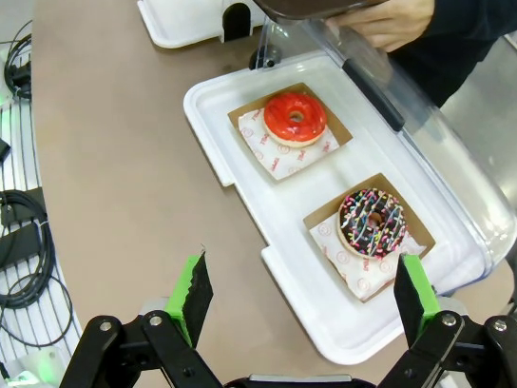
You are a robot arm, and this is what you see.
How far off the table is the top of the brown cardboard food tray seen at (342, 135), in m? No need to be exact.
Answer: 0.03 m
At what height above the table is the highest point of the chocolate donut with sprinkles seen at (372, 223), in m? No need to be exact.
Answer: 0.05 m
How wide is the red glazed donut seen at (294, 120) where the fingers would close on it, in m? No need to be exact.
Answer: 0.09 m
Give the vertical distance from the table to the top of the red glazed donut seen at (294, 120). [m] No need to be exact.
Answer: 0.04 m
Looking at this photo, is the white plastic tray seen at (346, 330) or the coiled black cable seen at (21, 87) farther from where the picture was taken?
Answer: The coiled black cable
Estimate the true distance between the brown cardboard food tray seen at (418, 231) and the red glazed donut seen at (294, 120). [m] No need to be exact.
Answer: 0.24 m
